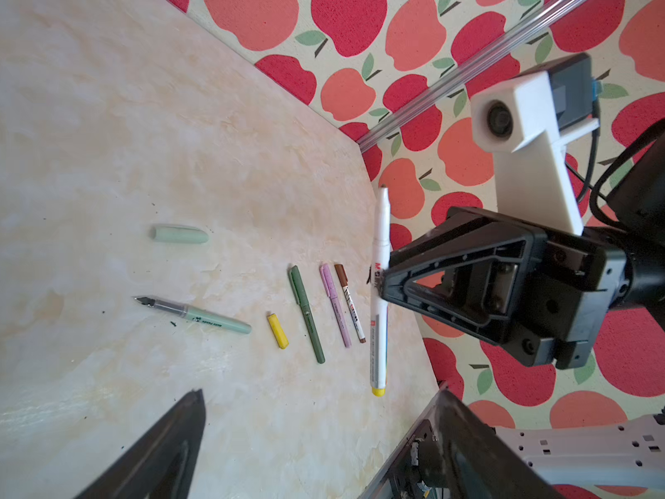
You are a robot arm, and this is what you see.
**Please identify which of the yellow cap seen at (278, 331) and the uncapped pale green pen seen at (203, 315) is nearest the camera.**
the uncapped pale green pen

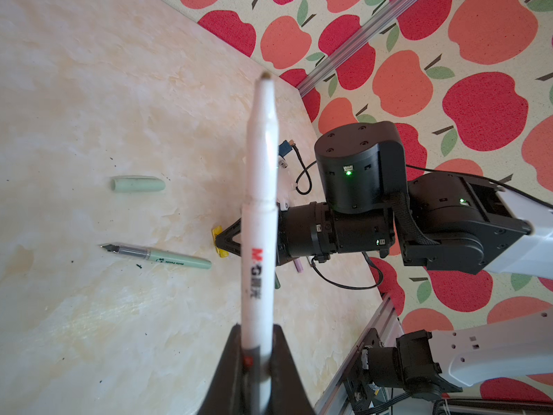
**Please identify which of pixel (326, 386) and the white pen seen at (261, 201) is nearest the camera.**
the white pen seen at (261, 201)

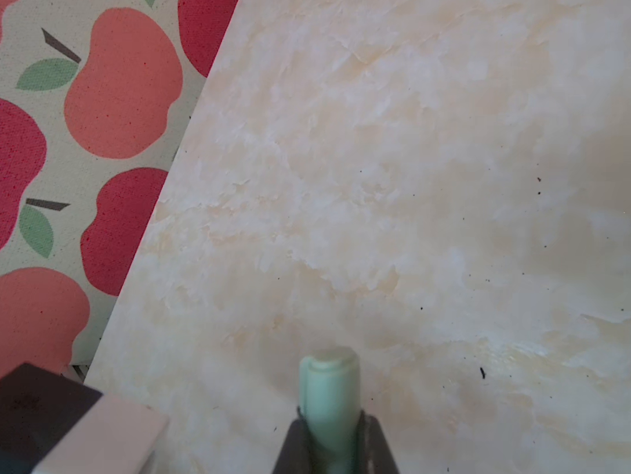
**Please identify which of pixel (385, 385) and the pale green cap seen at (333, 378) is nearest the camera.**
the pale green cap seen at (333, 378)

